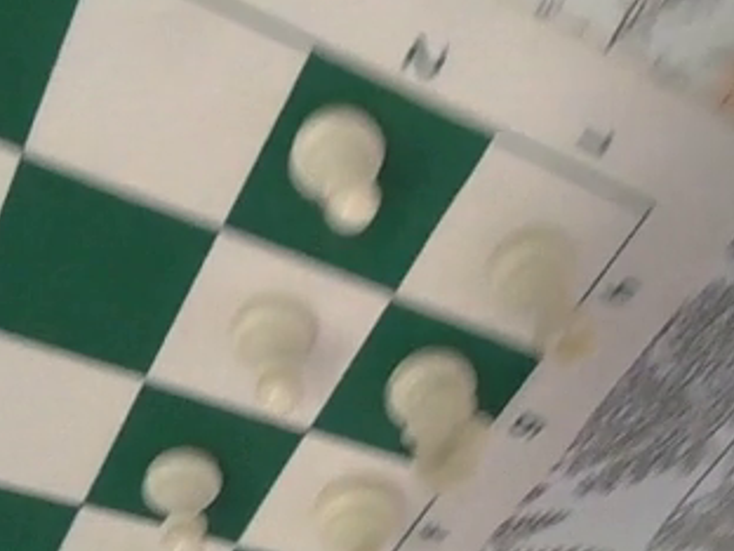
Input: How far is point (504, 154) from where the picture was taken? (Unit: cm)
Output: 18.8
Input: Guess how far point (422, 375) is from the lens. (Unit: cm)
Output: 20.8
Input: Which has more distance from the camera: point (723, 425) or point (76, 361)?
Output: point (723, 425)
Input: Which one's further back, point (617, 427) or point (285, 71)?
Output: point (617, 427)
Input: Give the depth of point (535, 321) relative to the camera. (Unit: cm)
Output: 20.9
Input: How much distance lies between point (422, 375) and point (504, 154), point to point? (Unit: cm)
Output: 4.9
